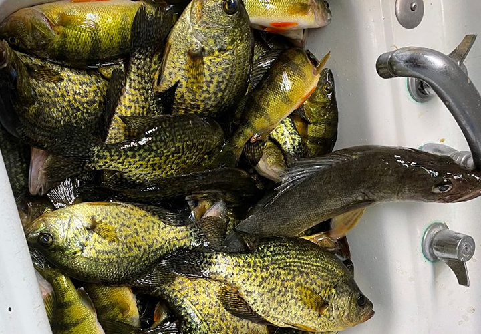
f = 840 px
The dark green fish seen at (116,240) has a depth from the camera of 1020 mm.
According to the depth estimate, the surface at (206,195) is 1096 mm from the camera.
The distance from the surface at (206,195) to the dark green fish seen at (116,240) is 141 mm.
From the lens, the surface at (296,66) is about 1115 mm away.
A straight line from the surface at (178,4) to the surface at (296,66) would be 176 mm long.
